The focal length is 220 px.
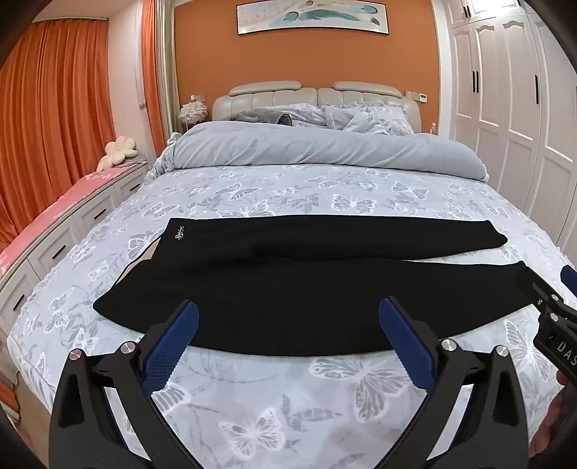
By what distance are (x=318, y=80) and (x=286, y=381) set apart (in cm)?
217.5

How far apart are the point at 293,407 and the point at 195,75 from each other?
2583 millimetres

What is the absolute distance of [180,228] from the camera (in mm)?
513

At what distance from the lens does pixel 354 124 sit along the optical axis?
1207 millimetres

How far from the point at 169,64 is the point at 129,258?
2.254 m

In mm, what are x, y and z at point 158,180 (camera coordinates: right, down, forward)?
(-639, -263, 949)

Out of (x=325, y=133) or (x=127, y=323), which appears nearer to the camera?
(x=127, y=323)

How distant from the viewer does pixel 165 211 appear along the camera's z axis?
2.081 ft

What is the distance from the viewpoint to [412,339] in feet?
0.235

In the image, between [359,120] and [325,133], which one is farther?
[359,120]

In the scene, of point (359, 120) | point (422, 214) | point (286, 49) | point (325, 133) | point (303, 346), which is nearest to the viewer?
point (303, 346)

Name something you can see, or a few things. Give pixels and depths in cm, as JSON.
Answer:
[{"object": "butterfly-print bed", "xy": [252, 414], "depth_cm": 18.8}]

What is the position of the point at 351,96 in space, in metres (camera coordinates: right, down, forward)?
(0.544, -1.156, 1.555)

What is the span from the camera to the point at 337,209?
0.581m

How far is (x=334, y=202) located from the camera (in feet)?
2.014

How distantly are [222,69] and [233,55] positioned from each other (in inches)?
7.45

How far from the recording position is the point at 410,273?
1.155 feet

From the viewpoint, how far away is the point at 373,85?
5.102 feet
